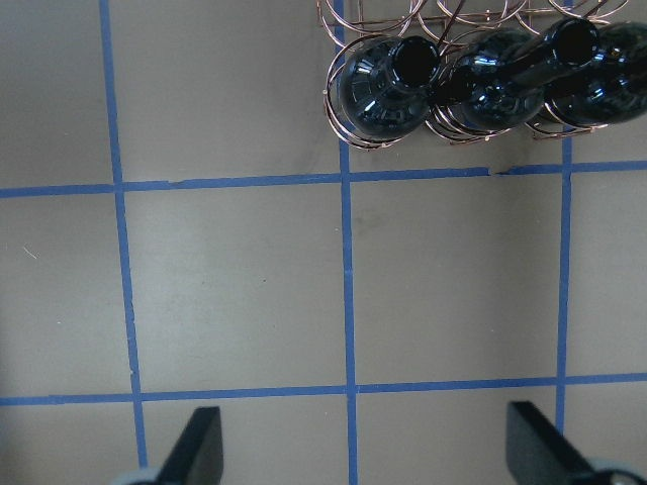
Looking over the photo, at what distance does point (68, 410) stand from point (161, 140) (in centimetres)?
33.0

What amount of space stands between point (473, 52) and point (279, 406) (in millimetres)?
417

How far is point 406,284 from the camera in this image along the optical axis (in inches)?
20.42

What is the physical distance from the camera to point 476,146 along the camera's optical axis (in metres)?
0.499

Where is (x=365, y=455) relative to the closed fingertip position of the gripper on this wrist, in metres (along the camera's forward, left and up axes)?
(0.385, -0.031, -0.192)

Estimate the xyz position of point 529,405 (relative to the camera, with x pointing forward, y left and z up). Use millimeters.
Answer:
(140, -60, -50)

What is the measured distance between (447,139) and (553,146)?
0.374ft

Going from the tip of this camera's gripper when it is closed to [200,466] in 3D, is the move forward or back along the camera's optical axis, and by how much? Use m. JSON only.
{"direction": "back", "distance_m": 0.039}

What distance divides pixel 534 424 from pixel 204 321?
1.455 ft

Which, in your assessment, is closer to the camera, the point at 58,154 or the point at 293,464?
the point at 58,154

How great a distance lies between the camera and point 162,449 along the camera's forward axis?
54.4cm

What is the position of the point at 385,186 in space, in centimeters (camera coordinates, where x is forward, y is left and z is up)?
(50.4, -6.1, 5.7)

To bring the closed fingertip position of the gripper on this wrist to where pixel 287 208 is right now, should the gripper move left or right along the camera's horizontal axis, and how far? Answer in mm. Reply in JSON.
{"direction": "left", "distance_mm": 56}

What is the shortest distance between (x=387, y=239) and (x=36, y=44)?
16.63 inches

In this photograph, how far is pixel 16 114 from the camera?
1.618 ft

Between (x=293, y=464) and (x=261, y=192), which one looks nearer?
(x=261, y=192)

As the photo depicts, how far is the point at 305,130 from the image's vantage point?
49.6 centimetres

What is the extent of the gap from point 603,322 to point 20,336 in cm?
65.7

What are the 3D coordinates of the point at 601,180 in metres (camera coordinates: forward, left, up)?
(0.504, -0.293, 0.064)

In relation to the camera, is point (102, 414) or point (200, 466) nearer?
point (200, 466)

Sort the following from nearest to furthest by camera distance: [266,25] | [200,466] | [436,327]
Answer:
[200,466] < [266,25] < [436,327]

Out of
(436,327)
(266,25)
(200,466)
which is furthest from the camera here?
(436,327)

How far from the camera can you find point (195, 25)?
1.580 ft

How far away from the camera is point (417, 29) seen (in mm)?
483

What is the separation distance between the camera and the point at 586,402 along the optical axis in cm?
53.7

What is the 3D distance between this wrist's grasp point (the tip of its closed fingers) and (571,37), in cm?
21.7

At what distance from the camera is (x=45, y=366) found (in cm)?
53.0
